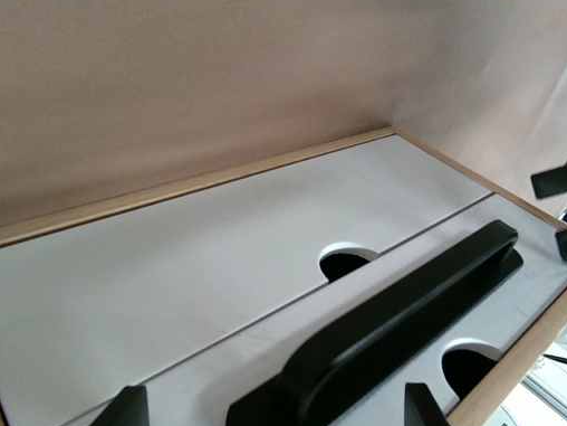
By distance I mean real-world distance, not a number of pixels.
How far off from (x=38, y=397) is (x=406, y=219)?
0.222 metres

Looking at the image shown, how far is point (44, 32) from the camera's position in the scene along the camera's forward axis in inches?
7.46

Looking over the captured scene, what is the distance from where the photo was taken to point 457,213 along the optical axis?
0.301 metres

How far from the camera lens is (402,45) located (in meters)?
0.356

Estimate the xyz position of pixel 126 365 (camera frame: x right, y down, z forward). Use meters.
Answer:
(-0.061, 0.060, 0.170)

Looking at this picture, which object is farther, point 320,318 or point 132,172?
point 132,172

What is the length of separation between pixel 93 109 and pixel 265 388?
0.515ft

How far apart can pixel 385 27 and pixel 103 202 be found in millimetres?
239

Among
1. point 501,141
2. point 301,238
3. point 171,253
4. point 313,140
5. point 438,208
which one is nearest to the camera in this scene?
point 171,253

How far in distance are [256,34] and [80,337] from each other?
18.8 centimetres

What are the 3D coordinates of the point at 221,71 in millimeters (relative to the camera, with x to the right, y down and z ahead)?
(-36, -83, 257)

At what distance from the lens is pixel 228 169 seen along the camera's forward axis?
301 mm

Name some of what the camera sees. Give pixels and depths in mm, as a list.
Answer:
- white panel [170,280]: 211 mm
- handle [381,351]: 189 mm

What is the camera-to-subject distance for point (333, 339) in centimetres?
16.6

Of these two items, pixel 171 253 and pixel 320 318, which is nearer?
pixel 320 318

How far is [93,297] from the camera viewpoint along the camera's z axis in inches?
7.69

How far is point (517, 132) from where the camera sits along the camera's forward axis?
2.167 ft

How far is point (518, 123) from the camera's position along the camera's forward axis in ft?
2.109
